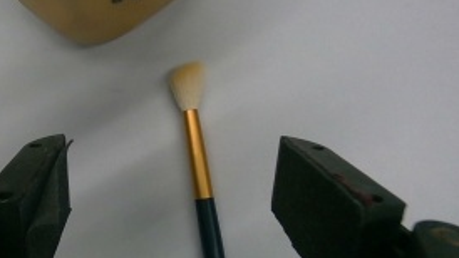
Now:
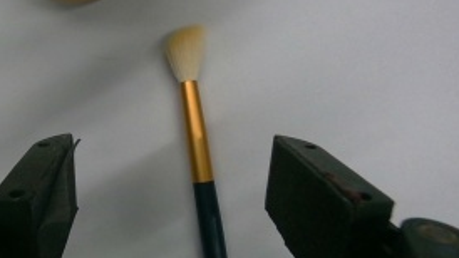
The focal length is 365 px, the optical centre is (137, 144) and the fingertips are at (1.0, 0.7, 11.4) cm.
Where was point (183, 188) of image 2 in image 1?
[185, 204]
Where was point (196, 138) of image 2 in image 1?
[198, 160]
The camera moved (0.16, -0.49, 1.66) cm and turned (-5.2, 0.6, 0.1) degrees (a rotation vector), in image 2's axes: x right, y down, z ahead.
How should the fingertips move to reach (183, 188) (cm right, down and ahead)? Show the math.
Match in image 1: (185, 204)
Lens distortion: small
Without the rotation = (185, 204) rotated by (5.2, -0.6, -0.1) degrees = (181, 170)
Shift in y = 170 − 188 = -18 px
Pixels from centre = 170 − 144 = 26 px
Depth = (focal length × move down − pixels from centre × move ahead) / shift = (365 × (-0.49) − 26 × 1.66) / (-18) = (-178.85 − 43.16) / (-18) = -222.01 / (-18) = 12.3 cm
Right of the camera = (x − centre x) × depth / focal length = (183 − 137) × 12.3 / 365 = 1.6 cm
Down from the camera = (y − centre y) × depth / focal length = (188 − 144) × 12.3 / 365 = 1.5 cm
From the fingertips = (right, down, depth) − fingertips = (1.6, 1.5, 12.3) − (1.0, 0.7, 11.4) = (0.6, 0.8, 0.9) cm
Between the fingers? maybe
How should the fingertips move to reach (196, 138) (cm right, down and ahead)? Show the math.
Match in image 1: (198, 160)
Lens distortion: small
Without the rotation = (198, 160) rotated by (5.2, -0.6, -0.1) degrees = (194, 127)
Shift in y = 127 − 138 = -11 px
Pixels from centre = 127 − 144 = -17 px
Depth = (focal length × move down − pixels from centre × move ahead) / shift = (365 × (-0.49) − (-17) × 1.66) / (-11) = (-178.85 − (-28.22)) / (-11) = -150.63 / (-11) = 13.7 cm
Right of the camera = (x − centre x) × depth / focal length = (196 − 137) × 13.7 / 365 = 2.2 cm
Down from the camera = (y − centre y) × depth / focal length = (138 − 144) × 13.7 / 365 = -0.2 cm
From the fingertips = (right, down, depth) − fingertips = (2.2, -0.2, 13.7) − (1.0, 0.7, 11.4) = (1.2, -0.9, 2.3) cm
Between the fingers? no
